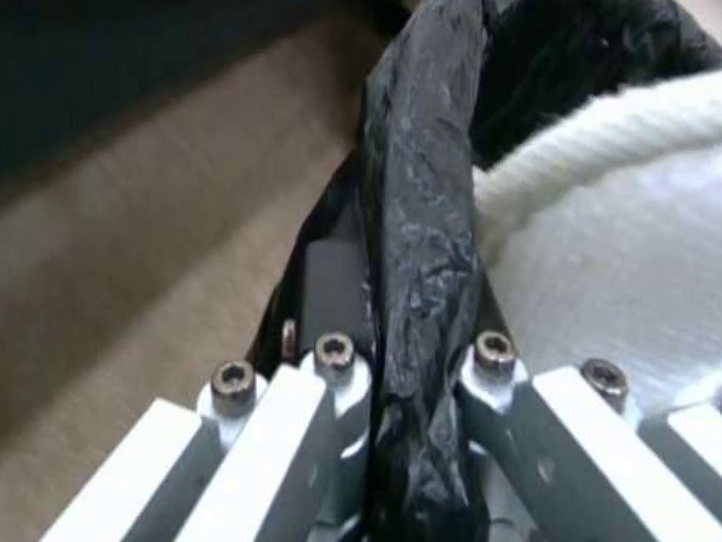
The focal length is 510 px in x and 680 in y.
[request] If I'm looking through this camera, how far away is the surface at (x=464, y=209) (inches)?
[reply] 4.4
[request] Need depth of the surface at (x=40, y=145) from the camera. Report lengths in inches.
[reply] 11.6
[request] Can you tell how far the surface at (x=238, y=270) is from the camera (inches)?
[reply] 22.9
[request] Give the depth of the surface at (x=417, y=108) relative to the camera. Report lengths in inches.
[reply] 4.8
